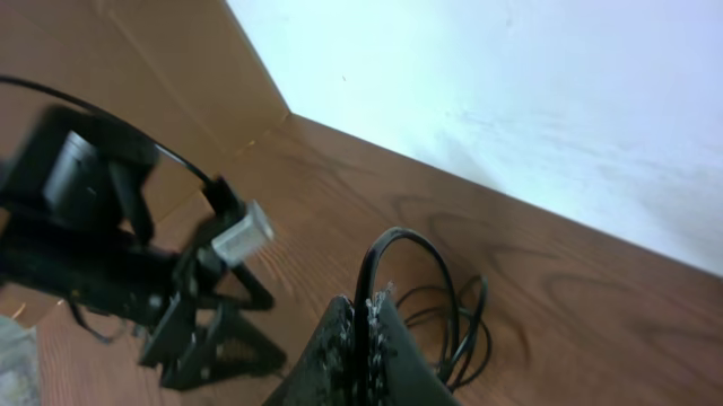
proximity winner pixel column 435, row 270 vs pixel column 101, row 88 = pixel column 435, row 270
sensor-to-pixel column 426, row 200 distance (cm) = 66
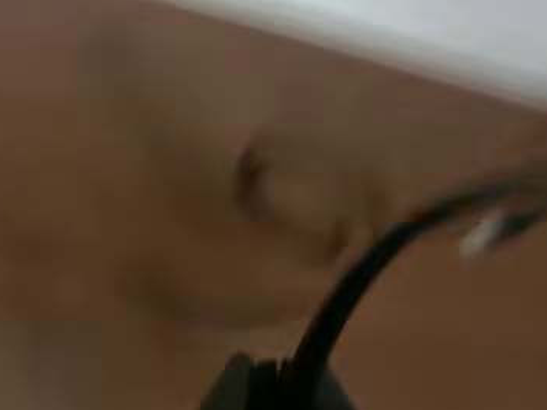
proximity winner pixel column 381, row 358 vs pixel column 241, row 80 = pixel column 381, row 358
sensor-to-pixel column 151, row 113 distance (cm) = 48
